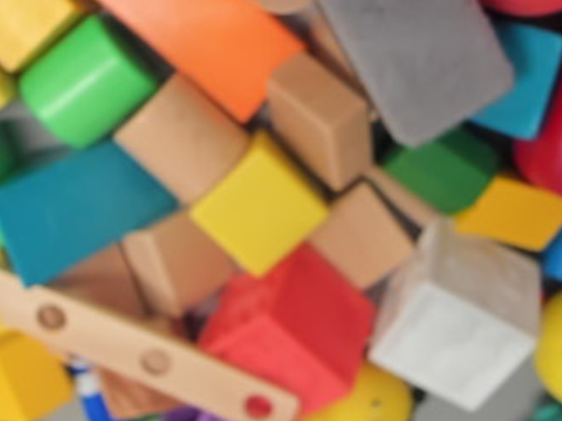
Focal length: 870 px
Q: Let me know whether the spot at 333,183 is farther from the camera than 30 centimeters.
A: yes
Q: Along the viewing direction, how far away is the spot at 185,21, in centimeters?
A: 37.3
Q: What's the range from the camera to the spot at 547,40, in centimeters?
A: 34.4
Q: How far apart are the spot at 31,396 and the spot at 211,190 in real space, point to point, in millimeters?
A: 138
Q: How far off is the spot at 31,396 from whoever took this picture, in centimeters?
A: 42.1
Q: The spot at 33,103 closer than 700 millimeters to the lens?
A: yes
